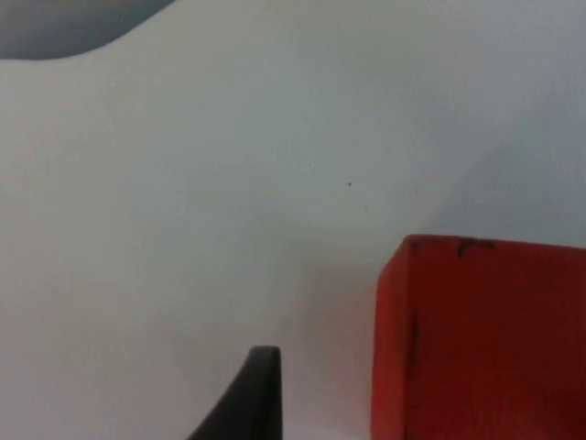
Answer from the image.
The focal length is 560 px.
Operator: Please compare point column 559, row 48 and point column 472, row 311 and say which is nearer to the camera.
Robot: Point column 472, row 311
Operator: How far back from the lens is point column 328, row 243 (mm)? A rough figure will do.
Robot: 182 mm
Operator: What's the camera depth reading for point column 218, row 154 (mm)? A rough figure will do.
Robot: 192 mm
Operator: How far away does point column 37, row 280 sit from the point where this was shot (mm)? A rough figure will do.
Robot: 176 mm
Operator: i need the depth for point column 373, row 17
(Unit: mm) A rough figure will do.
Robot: 212 mm
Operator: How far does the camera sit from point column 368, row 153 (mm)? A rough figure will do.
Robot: 193 mm
